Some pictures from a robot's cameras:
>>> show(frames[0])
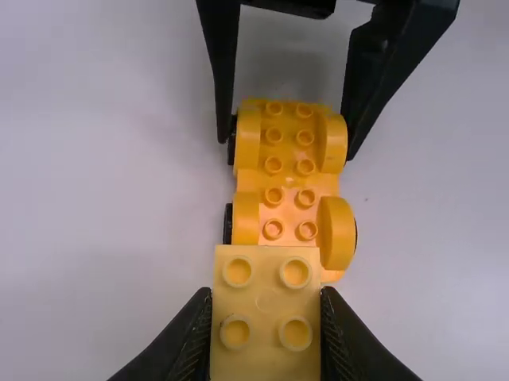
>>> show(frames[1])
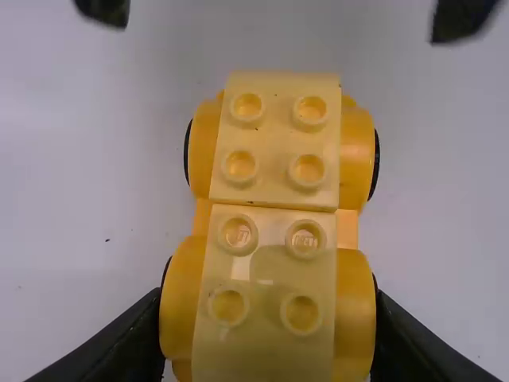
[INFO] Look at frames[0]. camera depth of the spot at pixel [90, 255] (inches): 6
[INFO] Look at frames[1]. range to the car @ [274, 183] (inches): 3
